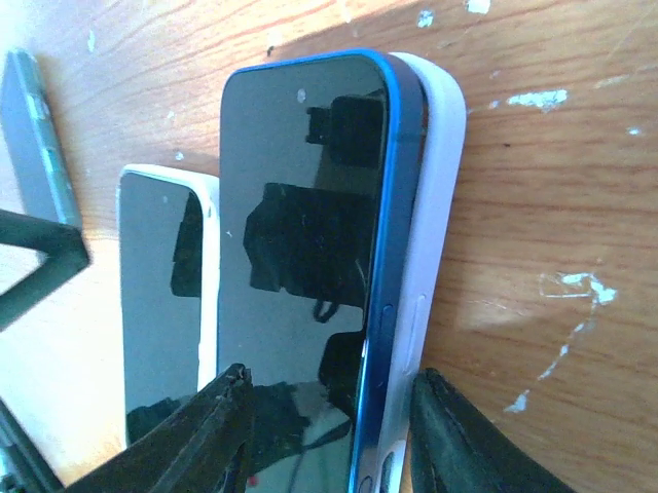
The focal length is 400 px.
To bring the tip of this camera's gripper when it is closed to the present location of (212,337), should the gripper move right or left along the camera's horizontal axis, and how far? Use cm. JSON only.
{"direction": "left", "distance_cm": 4.0}

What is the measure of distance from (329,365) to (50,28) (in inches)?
11.56

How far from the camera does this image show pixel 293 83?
8.6 cm

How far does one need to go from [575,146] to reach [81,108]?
25.5cm

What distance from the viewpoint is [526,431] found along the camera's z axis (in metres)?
0.09

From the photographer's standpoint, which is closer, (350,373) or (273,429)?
(350,373)

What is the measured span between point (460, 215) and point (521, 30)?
0.127 feet

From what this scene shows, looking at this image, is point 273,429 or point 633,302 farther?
point 273,429

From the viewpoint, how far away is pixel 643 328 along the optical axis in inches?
2.77

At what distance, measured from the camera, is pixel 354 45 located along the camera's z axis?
0.10m

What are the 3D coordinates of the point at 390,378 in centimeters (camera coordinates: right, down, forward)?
(1.3, 2.8, 8.3)

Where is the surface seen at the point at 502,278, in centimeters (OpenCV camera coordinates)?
(3.7, 0.7, 8.6)

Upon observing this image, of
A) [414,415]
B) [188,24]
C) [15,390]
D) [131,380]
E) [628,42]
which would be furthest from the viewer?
[15,390]

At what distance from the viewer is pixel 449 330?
0.310ft

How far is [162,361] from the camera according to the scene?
0.528 feet

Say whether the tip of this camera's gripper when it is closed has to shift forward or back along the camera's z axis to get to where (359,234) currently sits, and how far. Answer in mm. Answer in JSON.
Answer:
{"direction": "back", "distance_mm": 19}

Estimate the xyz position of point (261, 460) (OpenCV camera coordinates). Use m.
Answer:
(-0.018, 0.059, 0.110)

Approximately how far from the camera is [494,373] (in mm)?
88

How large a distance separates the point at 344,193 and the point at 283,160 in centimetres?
2.1

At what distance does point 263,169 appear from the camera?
96 millimetres

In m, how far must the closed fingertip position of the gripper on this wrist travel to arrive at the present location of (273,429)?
0.02

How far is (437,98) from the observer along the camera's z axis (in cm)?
7.4

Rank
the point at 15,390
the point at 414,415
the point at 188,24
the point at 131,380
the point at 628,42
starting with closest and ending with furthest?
the point at 628,42 < the point at 414,415 < the point at 188,24 < the point at 131,380 < the point at 15,390

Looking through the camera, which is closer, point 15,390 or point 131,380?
point 131,380

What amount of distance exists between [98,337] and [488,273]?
0.25m

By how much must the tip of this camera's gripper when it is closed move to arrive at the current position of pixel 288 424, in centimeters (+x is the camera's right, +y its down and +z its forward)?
(-1.1, 1.2, 0.3)
